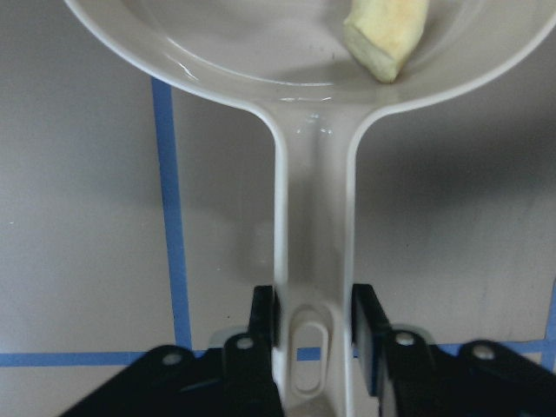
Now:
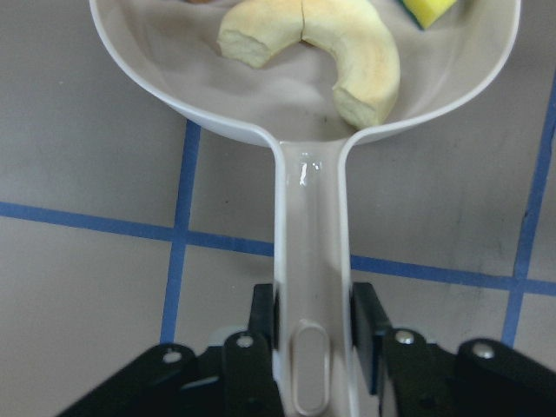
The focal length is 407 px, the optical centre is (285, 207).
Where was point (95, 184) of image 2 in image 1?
[79, 320]
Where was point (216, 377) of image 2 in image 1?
on the gripper
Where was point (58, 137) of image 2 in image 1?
[23, 279]
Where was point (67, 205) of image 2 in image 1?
[54, 345]
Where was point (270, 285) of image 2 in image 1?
on the gripper
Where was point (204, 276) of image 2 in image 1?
hidden
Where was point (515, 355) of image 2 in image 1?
on the gripper
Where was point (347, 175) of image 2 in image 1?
[356, 267]
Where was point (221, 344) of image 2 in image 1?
on the gripper
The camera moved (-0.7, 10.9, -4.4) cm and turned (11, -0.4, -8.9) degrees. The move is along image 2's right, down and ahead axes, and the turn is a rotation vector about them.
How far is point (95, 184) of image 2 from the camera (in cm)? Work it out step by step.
Match in image 1: (79, 320)
Lens distortion: small
With the camera's turn undone = (79, 320) rotated by (-11, 0.4, 8.9) degrees = (47, 373)
Shift in y = 373 − 184 = 189 px
Pixels from centre = 373 − 207 = 166 px
Depth = (focal length × move down − pixels from centre × move ahead) / shift = (407 × 10.9 − 166 × (-4.4)) / 189 = (4436.3 − (-730.4)) / 189 = 5166.7 / 189 = 27.3 cm
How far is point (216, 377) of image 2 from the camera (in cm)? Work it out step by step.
Match in image 1: it moves with the camera, so can't triangulate
Depth ≈ 10.2 cm
